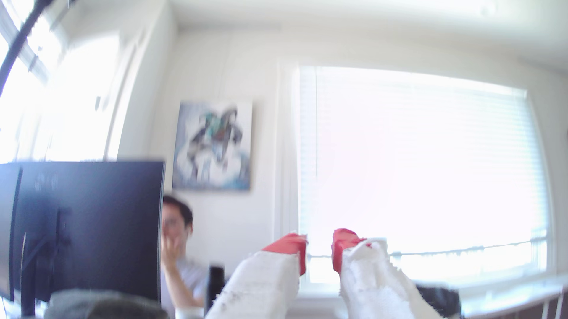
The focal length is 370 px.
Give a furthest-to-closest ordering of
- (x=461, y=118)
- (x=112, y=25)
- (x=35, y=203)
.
(x=461, y=118) > (x=112, y=25) > (x=35, y=203)

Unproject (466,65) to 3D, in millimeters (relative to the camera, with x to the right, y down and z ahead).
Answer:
(730, -441, 1370)

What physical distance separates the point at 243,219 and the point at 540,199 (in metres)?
1.16

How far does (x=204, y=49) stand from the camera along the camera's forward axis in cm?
130.3

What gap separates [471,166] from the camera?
119.7cm

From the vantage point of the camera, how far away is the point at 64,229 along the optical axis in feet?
1.38

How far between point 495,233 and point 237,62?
1137 millimetres

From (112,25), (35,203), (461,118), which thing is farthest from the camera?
(461,118)

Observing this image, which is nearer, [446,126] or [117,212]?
[117,212]

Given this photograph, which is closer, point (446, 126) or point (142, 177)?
point (142, 177)

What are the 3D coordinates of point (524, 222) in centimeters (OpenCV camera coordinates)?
(86.9, 21.7, 113.1)

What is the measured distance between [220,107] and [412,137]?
66.5 centimetres

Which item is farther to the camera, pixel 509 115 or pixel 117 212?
pixel 509 115

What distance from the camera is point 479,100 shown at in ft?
4.28

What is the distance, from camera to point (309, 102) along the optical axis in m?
1.24

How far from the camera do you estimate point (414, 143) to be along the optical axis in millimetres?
1210

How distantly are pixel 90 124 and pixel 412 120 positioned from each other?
3.545ft

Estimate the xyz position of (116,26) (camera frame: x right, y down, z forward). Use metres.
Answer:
(-0.675, -0.524, 1.096)

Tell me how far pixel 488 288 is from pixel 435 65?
0.90m

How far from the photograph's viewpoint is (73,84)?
0.99m

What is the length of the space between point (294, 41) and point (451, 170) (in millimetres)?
762

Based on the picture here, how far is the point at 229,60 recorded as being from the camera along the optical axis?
128.8cm

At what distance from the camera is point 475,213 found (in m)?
1.14
